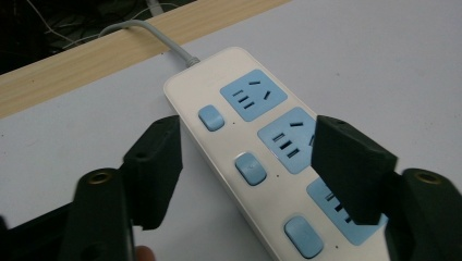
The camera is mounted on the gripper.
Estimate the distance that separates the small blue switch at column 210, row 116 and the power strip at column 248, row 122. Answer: 1.0 in
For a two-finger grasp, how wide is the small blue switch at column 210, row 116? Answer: 0.5 in
